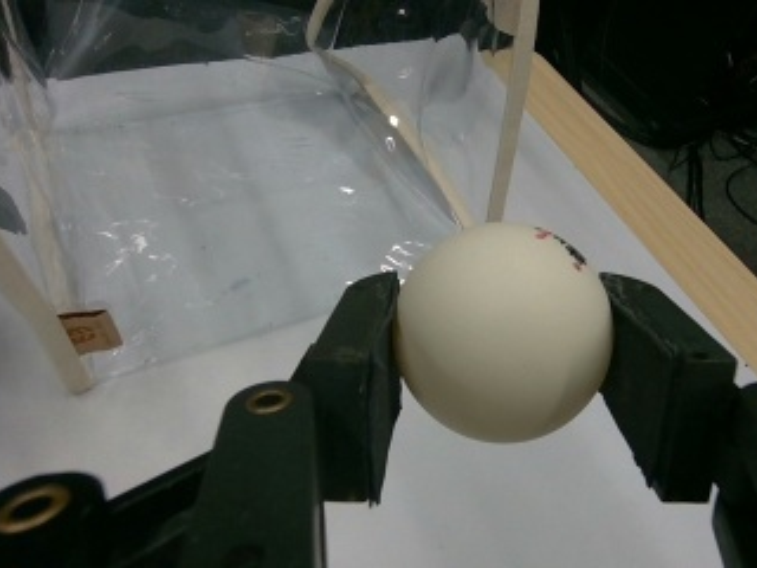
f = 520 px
the white ball seen at (502, 332) or the small brown label seen at (93, 332) in front: white ball
width across the white ball seen at (502, 332) (m): 0.036
Euclidean the white ball seen at (502, 332)–the small brown label seen at (93, 332) (m): 0.225
